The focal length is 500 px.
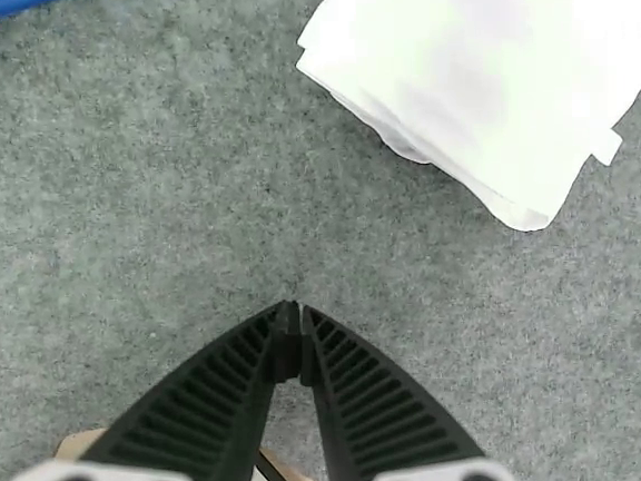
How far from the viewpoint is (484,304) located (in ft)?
0.835

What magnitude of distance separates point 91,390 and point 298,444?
0.104 metres

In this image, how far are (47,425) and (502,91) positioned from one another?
0.258 meters

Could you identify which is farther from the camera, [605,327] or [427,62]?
[605,327]

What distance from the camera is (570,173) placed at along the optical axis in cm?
21.7

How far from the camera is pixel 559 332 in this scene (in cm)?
26.1

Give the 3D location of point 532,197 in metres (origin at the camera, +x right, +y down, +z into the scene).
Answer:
(0.090, -0.018, 0.211)

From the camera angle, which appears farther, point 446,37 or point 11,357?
point 11,357

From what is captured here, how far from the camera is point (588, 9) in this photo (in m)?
0.213

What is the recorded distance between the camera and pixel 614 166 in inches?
9.78

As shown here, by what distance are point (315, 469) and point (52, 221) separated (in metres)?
0.175

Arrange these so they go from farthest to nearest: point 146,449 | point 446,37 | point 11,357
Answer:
point 11,357 > point 446,37 > point 146,449

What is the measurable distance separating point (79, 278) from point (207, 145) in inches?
3.33

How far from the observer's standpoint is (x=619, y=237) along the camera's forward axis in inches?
10.04

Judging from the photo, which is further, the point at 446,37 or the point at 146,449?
the point at 446,37

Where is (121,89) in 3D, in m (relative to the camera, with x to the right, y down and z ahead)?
(-0.087, -0.066, 0.222)

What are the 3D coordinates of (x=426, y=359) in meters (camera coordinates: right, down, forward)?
(0.054, 0.060, 0.254)

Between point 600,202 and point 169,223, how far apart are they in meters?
0.212

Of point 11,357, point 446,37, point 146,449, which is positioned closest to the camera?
point 146,449

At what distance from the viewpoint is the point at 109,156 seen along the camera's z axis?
22.6 centimetres

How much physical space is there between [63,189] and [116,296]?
53 millimetres

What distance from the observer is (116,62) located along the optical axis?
220 mm

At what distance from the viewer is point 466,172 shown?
0.211 metres
